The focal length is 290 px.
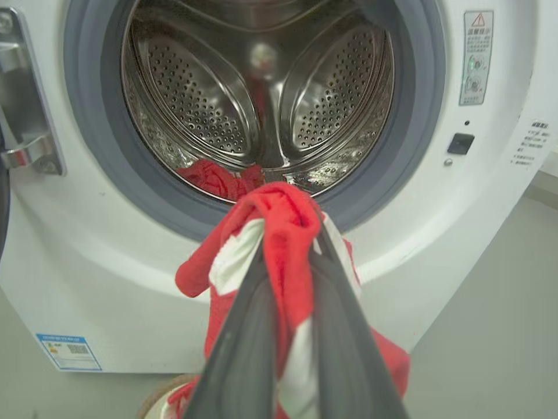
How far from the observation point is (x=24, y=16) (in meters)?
0.216

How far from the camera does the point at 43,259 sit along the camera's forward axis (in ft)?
1.099

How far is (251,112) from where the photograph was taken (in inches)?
25.14

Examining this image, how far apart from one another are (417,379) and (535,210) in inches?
42.31

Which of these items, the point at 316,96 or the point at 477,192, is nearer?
the point at 477,192

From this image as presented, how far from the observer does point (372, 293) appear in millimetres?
393

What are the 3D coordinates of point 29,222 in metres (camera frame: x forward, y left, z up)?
(0.305, 0.255, -0.013)

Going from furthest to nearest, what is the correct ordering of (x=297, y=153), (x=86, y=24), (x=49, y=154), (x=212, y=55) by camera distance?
(x=297, y=153)
(x=212, y=55)
(x=49, y=154)
(x=86, y=24)

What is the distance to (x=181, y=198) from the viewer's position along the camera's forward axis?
1.158 ft

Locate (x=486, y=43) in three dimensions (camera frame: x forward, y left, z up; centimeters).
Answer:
(22.8, -18.0, 14.5)

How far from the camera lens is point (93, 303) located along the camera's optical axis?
15.05 inches

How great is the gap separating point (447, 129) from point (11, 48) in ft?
1.254

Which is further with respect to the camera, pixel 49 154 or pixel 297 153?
pixel 297 153

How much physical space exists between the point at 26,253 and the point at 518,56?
1.744 ft

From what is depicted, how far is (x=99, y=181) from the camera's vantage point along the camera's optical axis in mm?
303

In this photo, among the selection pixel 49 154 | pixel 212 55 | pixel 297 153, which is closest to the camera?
pixel 49 154

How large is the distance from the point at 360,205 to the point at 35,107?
32.5 cm

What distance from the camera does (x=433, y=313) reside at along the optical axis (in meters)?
0.435

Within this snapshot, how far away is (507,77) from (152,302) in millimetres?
468

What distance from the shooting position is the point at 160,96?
2.037 feet

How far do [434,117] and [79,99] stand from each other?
0.324 metres

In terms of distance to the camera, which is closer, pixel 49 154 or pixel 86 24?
pixel 86 24

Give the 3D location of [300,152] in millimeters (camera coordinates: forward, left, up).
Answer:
(707, -54, 142)
